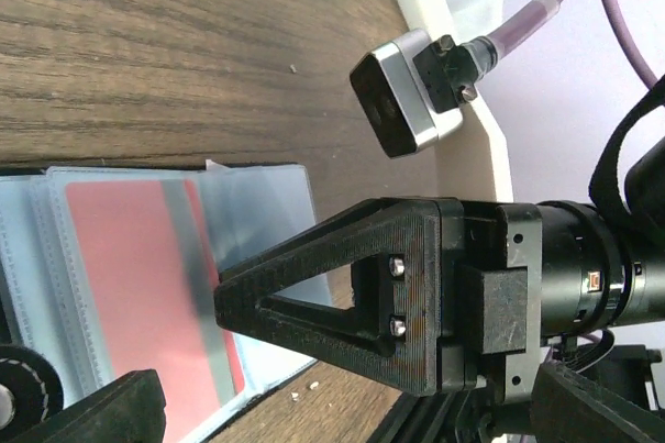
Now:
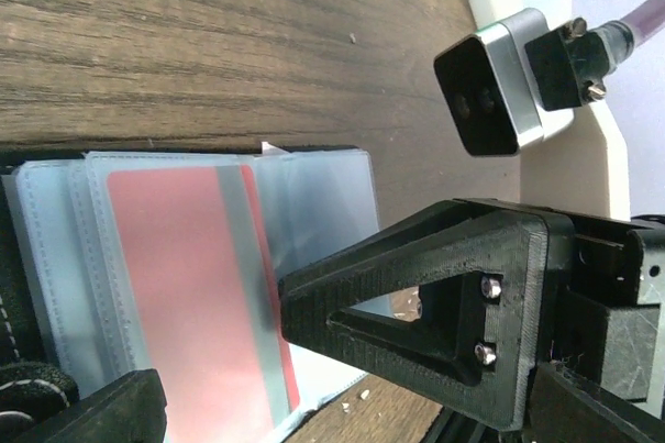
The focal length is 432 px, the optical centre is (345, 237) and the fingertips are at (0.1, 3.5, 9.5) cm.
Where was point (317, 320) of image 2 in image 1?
[247, 307]
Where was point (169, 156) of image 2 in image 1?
[119, 171]
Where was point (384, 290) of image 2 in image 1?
[304, 276]
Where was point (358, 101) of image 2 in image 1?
[300, 123]
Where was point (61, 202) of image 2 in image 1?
[23, 209]
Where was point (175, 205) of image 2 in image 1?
[125, 212]
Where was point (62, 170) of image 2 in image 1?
[23, 184]
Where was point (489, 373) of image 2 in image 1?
[401, 343]
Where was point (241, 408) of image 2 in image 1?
[188, 388]
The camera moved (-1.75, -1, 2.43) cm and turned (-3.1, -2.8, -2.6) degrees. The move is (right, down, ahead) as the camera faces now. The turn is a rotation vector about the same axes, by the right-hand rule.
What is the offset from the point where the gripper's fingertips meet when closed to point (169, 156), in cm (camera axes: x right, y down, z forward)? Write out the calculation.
Match in image 1: (119, 171)
Lens distortion: small
Corrected for the turn = (119, 171) rotated by (3.1, 2.8, 2.6) degrees = (147, 139)
Parallax in x = 147 - 169 = -22 px
Pixels from centre = 147 - 345 = -198 px
Depth = (focal length * move right - pixels from centre * move ahead) / parallax = (432 * (-1.75) - (-198) * 2.43) / (-22) = (-756 - (-481.14)) / (-22) = -274.86 / (-22) = 12.5 cm
Right of the camera = (x - centre x) * depth / focal length = (169 - 345) * 12.5 / 432 = -5.1 cm
Down from the camera = (y - centre y) * depth / focal length = (156 - 237) * 12.5 / 432 = -2.3 cm
From the fingertips = (right, down, depth) - fingertips = (-5.1, -2.3, 12.5) - (0.1, 3.5, 9.5) = (-5.2, -5.8, 3.0) cm
Would closing now pinch that exact spot? no
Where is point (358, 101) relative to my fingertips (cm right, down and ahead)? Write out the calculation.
Match in image 1: (300, 123)
Lens distortion: small
Corrected for the turn = (300, 123) rotated by (3.1, 2.8, 2.6) degrees = (327, 97)
Parallax in x = 327 - 358 = -31 px
Pixels from centre = 327 - 345 = -18 px
Depth = (focal length * move right - pixels from centre * move ahead) / parallax = (432 * (-1.75) - (-18) * 2.43) / (-31) = (-756 - (-43.74)) / (-31) = -712.26 / (-31) = 23.0 cm
Right of the camera = (x - centre x) * depth / focal length = (358 - 345) * 23.0 / 432 = 0.7 cm
Down from the camera = (y - centre y) * depth / focal length = (101 - 237) * 23.0 / 432 = -7.2 cm
From the fingertips = (right, down, depth) - fingertips = (0.7, -7.2, 23.0) - (0.1, 3.5, 9.5) = (0.6, -10.7, 13.5) cm
Would closing now pinch that exact spot? no
